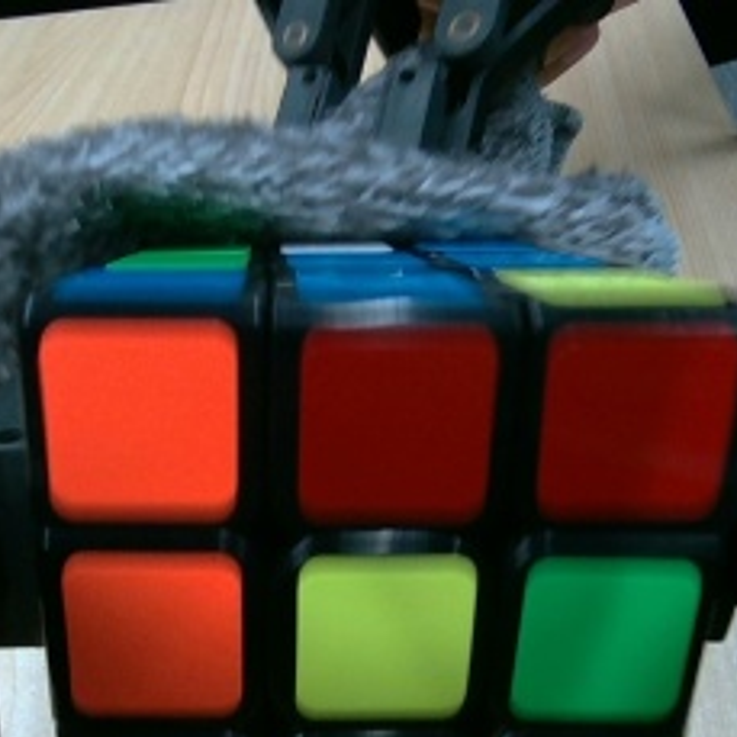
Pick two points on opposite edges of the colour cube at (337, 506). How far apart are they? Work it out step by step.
Real span: about 6.3 cm
Edges: (37, 506), (722, 506)
Apparent span = 722 - 37 = 685 px
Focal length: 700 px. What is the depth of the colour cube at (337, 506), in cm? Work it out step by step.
Depth = focal length * real span / apparent span = 700 * 6.3 / 685 = 6.4 cm
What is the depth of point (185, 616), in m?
0.067
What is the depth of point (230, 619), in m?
0.068
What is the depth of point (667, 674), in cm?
6.8
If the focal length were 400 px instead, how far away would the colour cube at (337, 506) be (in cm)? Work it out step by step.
Depth = focal length * real span / apparent span = 400 * 6.3 / 685 = 3.7 cm
